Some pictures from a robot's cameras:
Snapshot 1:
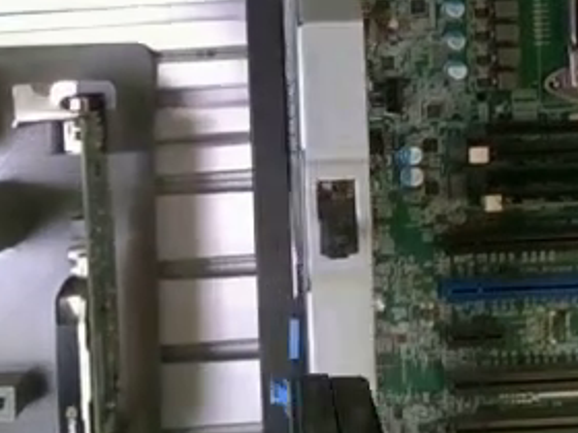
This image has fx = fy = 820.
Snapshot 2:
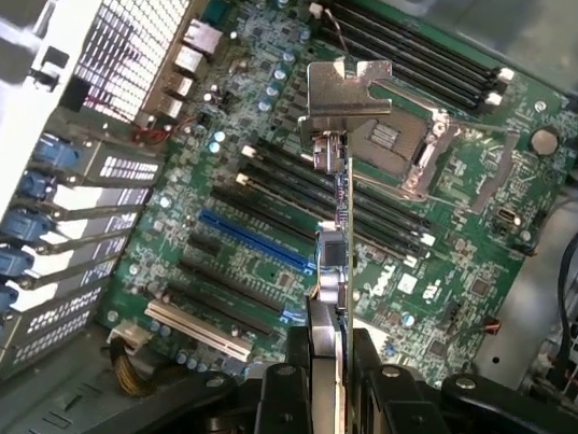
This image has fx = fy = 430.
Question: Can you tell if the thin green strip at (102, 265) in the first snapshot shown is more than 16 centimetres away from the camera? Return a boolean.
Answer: true

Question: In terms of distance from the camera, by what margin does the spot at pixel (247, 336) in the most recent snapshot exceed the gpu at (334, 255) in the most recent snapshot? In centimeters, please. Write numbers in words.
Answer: nineteen centimetres

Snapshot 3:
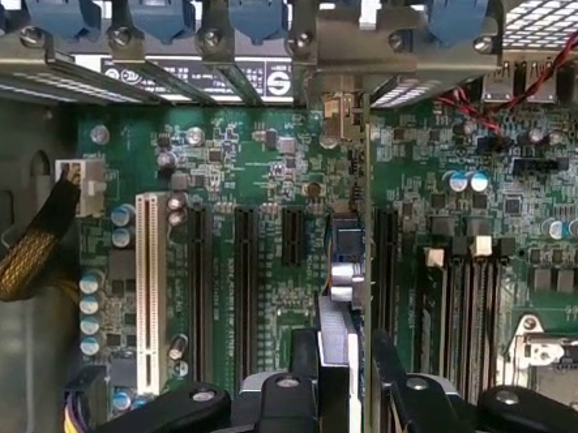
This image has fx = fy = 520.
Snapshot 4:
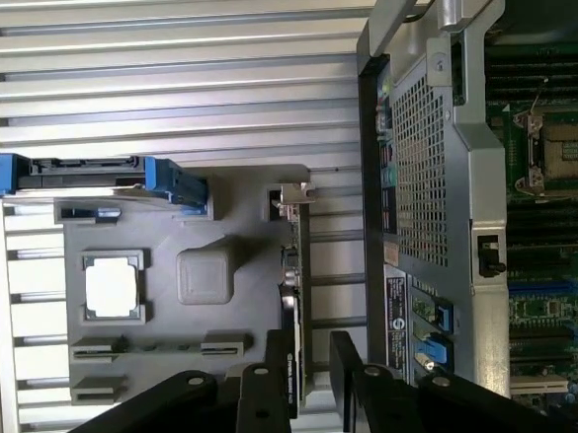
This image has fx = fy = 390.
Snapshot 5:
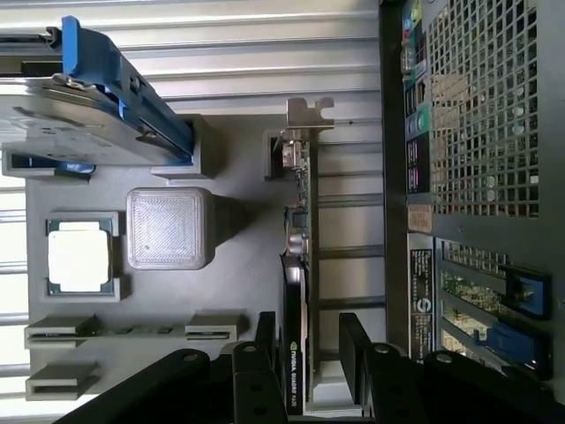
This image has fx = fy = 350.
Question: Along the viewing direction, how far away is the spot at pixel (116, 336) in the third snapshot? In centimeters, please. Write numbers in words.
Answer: twenty-three centimetres

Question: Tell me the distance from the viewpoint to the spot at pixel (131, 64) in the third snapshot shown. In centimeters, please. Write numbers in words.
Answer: twelve centimetres

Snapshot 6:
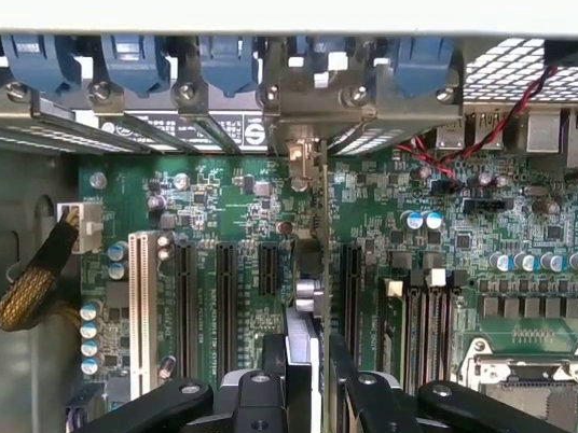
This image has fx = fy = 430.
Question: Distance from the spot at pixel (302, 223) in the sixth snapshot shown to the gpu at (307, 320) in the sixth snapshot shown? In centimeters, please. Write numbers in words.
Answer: seven centimetres

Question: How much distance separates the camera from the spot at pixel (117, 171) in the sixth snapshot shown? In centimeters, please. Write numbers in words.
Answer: twenty-one centimetres

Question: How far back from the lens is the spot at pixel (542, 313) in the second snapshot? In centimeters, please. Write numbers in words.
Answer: thirty-four centimetres

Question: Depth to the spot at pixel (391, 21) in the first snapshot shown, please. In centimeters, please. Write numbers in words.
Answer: thirty-four centimetres

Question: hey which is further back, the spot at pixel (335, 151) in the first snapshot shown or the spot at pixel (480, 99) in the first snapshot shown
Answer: the spot at pixel (480, 99) in the first snapshot shown

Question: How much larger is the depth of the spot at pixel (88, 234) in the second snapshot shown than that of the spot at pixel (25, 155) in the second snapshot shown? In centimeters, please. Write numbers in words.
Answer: eight centimetres

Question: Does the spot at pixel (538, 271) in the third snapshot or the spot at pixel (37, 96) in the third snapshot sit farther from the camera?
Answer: the spot at pixel (538, 271) in the third snapshot

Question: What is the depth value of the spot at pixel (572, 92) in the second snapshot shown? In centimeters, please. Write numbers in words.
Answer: thirty-one centimetres

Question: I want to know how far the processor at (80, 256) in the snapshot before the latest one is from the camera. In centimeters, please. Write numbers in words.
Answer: twenty-four centimetres

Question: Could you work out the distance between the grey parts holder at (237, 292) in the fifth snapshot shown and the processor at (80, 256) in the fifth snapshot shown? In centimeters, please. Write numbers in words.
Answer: eleven centimetres

